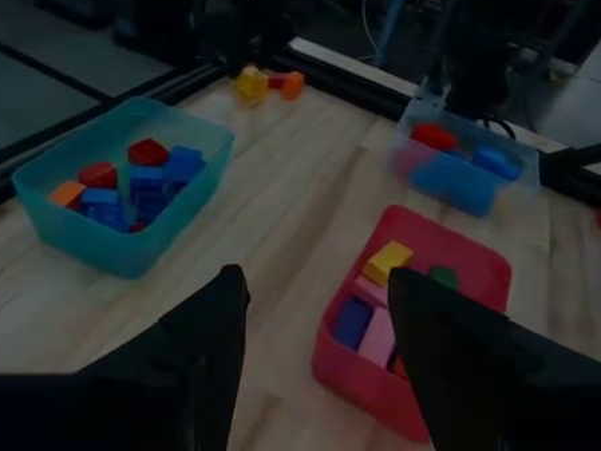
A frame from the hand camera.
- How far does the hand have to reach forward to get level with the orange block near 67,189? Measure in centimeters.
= 28.3
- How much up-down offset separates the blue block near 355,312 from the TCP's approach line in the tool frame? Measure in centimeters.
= down by 15.4
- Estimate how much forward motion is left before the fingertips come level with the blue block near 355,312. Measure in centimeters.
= 23.0
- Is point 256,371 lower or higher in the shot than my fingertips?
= lower
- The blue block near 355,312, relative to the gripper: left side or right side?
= right
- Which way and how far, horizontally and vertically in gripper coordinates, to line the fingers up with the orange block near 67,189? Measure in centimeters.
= left by 20.9 and down by 5.8
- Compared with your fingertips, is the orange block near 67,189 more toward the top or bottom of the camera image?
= top
